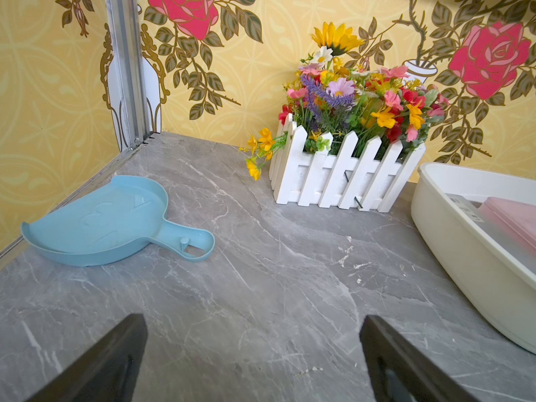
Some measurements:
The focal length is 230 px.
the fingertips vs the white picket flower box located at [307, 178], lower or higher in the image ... lower
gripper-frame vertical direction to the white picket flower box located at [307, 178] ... down
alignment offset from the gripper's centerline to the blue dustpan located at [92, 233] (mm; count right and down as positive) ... (-180, 64)
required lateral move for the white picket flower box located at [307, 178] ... right
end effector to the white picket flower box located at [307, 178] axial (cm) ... 25.4
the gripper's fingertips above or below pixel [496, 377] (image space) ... above
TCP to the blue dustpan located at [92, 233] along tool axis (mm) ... 154
